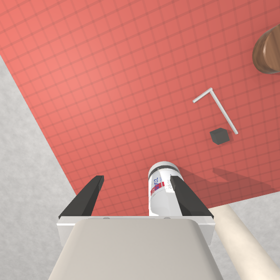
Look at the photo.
Prompt: Distance from pixel 249,204 to the cube located at 219,136 (millimeters)?
Response: About 1234 millimetres.

Prompt: How far back from the lens is the hex key located at 219,106 (millimeters)?
Response: About 204 millimetres.

Prompt: Give me the depth of the cube located at 219,136. Use millimeters.
Response: About 203 millimetres.

Prompt: Quick one: depth of pixel 187,121 (millimeters)?
Response: About 216 millimetres.

Prompt: What is the direct line distance between pixel 168,165 and the hex key located at 219,106 (millimeters)?
Response: About 116 millimetres.

Prompt: Give me the direct distance from pixel 2,22 to pixel 187,121. Use millimeters.
Response: About 296 millimetres.

